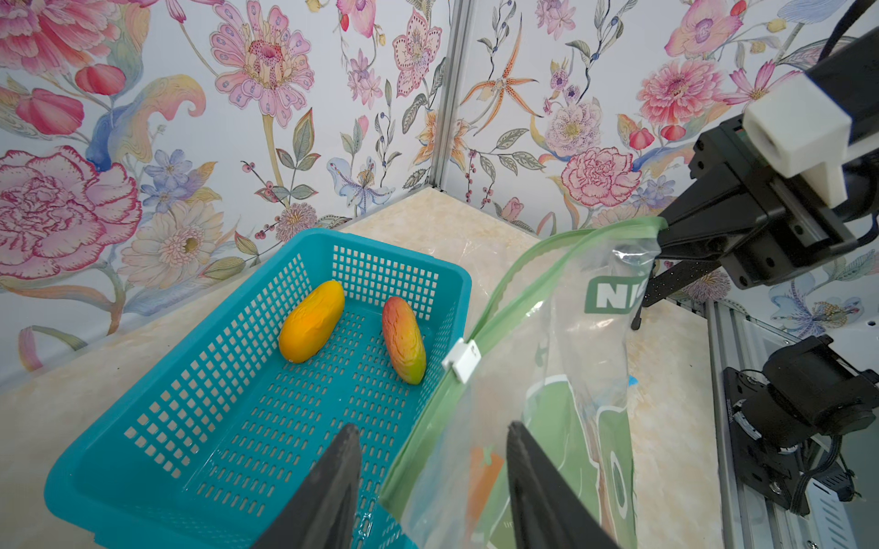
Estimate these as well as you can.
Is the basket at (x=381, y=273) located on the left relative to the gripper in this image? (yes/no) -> yes
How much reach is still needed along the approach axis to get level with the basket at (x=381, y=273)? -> Still 35.1 centimetres.
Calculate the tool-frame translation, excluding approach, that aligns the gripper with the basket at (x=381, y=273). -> The gripper should go 8.1 centimetres to the left and 13.1 centimetres down.
